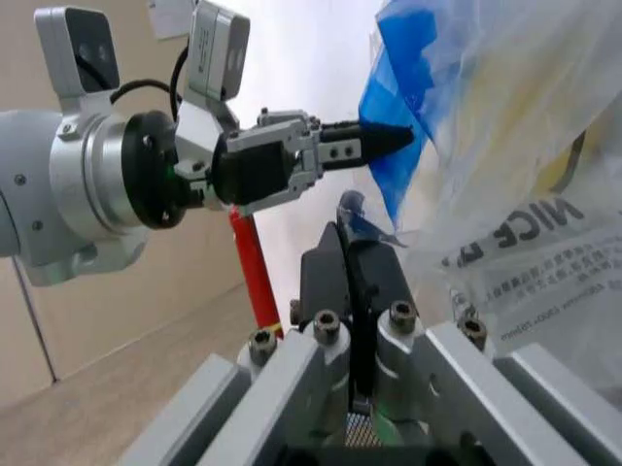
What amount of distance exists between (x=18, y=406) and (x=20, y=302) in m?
0.429

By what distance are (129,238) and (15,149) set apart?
3.46 inches

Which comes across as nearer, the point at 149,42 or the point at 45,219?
the point at 45,219

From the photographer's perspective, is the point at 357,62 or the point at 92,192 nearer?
the point at 92,192

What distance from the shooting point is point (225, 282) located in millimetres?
2266

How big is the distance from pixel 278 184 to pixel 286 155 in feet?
0.051

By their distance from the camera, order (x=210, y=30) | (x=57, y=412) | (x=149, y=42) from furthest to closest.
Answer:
1. (x=149, y=42)
2. (x=57, y=412)
3. (x=210, y=30)

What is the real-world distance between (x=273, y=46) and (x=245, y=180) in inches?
20.81

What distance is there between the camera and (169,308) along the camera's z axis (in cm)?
211.3

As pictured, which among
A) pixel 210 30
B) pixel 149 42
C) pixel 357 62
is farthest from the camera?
pixel 149 42

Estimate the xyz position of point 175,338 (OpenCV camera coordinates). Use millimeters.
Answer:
(-747, 438, 1772)

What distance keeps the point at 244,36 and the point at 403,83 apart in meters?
0.109

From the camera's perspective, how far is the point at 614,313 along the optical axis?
23.2 centimetres

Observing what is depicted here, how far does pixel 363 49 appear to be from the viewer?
0.461 meters

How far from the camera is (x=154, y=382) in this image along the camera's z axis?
133.3 centimetres

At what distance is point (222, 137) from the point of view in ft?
0.693

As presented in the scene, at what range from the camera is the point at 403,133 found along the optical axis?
20.8 cm

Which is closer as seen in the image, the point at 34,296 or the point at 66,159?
the point at 66,159

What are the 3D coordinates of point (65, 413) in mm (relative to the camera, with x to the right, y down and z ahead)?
(-1080, 596, 1385)

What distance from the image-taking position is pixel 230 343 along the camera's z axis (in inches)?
54.80

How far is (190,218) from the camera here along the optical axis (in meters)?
2.187

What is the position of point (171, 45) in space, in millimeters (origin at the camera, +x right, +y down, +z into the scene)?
(-906, -953, 2079)

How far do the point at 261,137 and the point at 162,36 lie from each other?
7.472 ft
